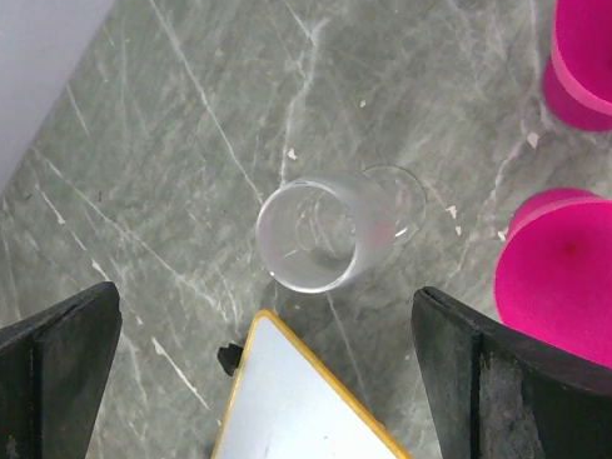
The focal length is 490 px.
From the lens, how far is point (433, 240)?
40.3 cm

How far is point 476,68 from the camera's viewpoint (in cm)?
37.6

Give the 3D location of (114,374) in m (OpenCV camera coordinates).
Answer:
(-0.223, 0.169, 0.560)

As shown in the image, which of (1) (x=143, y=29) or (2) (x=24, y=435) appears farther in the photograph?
(1) (x=143, y=29)

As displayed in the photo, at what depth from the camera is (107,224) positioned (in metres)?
0.536

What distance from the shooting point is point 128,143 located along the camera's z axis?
0.510 m

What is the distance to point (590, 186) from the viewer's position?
1.173ft

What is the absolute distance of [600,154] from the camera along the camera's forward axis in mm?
353

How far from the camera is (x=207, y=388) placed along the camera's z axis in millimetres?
510

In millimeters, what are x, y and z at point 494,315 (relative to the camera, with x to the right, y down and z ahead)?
(149, 68, 392)

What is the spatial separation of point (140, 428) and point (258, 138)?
1.184 ft

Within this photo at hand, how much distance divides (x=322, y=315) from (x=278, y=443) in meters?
0.115

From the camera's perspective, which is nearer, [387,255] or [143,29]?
[387,255]

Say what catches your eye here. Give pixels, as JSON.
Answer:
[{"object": "clear glass", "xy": [316, 237]}]

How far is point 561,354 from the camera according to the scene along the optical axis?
96mm

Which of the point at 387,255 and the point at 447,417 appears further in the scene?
the point at 387,255

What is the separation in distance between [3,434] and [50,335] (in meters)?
0.022

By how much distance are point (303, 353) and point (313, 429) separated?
5.7 cm
